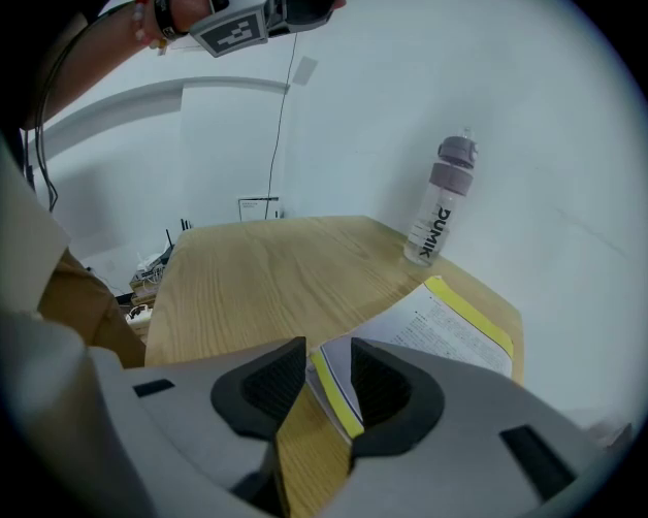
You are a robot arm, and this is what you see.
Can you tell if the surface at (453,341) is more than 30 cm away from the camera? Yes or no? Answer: no
